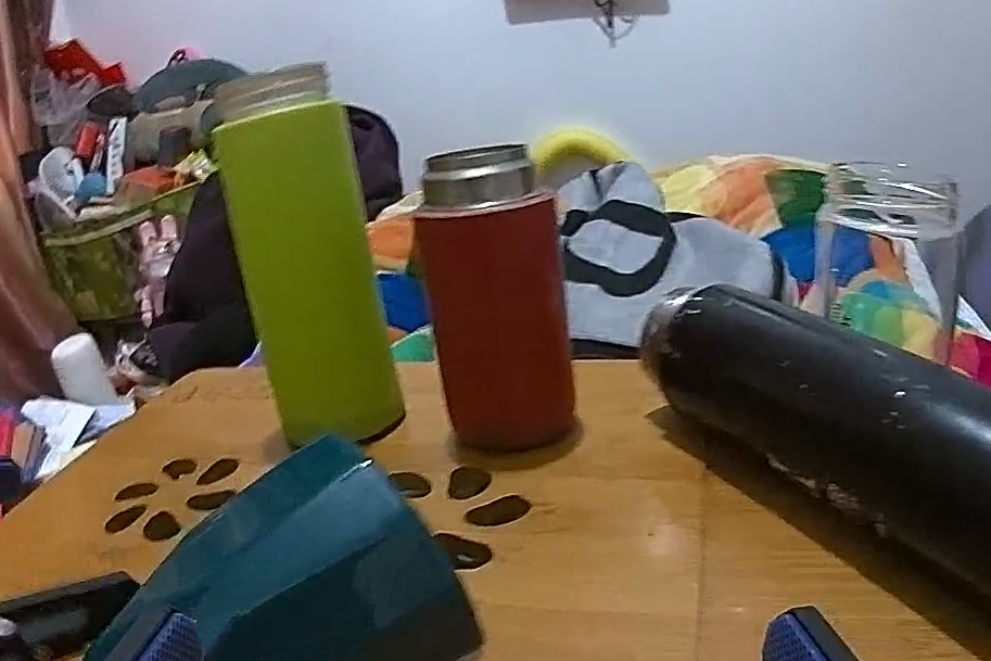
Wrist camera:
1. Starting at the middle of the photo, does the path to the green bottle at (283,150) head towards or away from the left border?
towards
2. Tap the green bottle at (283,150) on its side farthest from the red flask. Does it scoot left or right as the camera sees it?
right
